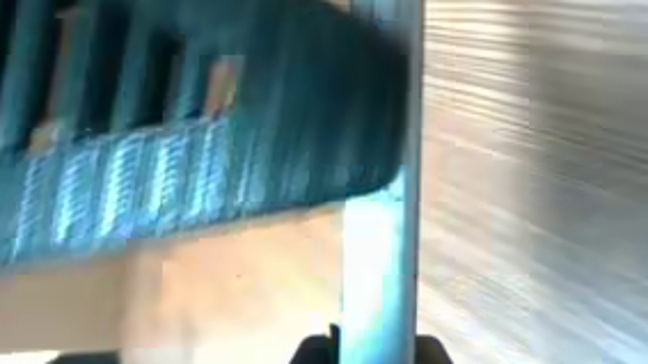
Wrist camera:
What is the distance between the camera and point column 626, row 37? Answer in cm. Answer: I'd say 15 cm.
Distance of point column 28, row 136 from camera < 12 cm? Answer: Yes.
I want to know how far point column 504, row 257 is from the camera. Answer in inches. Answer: 8 in, roughly.
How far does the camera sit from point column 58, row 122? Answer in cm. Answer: That's 7 cm.
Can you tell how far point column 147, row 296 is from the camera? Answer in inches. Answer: Around 28 in.
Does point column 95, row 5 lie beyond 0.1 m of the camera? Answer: No.
